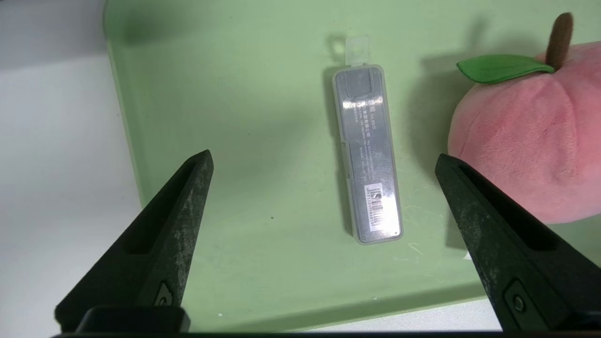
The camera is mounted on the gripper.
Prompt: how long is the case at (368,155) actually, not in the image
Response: 12.5 cm

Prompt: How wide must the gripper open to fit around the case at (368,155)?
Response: 3.5 cm

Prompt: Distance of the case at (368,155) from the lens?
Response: 21.2 cm

